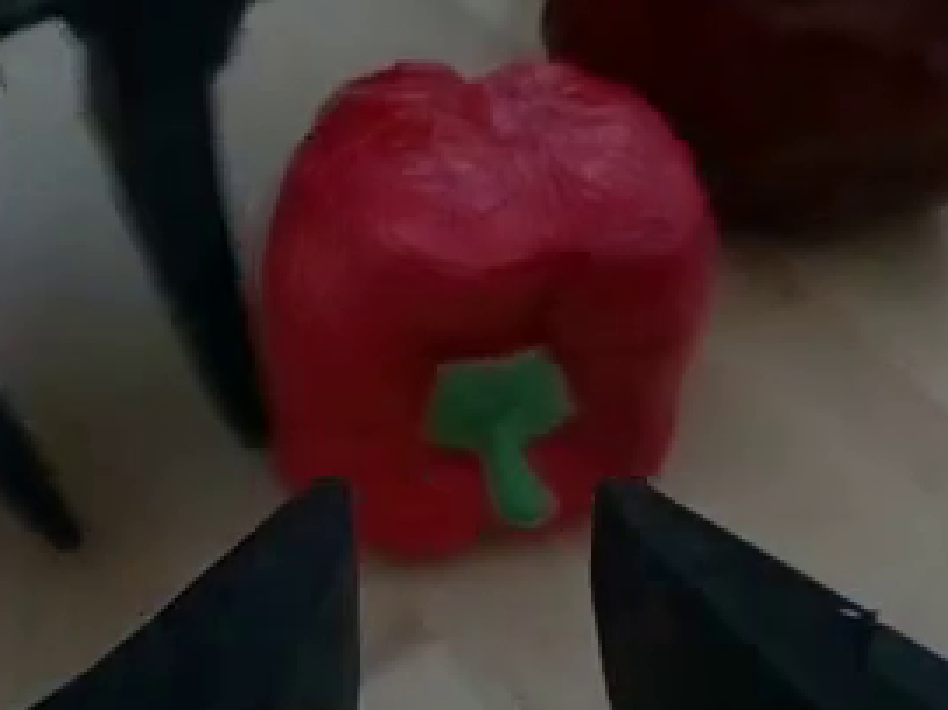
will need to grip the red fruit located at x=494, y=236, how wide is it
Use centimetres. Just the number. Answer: 5.9
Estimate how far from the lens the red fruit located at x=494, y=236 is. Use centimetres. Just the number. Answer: 13.6
